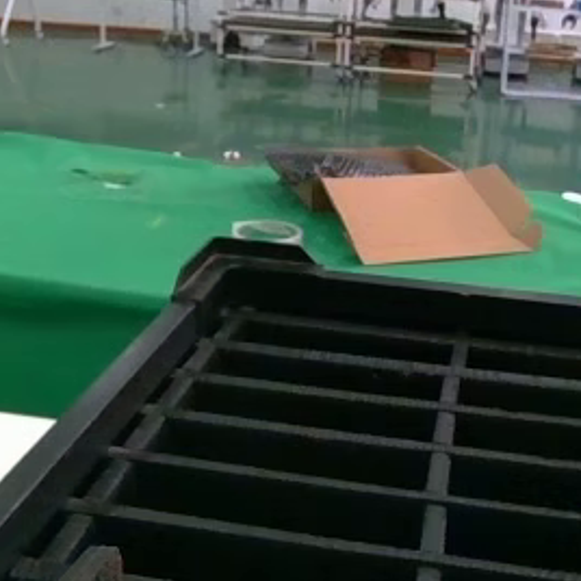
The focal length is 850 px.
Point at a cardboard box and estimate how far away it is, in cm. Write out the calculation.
Location: (452, 213)
Edges: (344, 222), (530, 207)
Size in the image = sqrt((530 - 344)**2 + (222 - 207)**2) = 187 px
Actual size ~ 26.4 cm
Depth = focal length * actual size / size in the image = 850 * 26.4 / 187 = 120.0 cm
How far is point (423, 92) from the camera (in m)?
6.27
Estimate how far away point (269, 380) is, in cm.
47.5
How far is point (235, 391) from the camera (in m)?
0.43
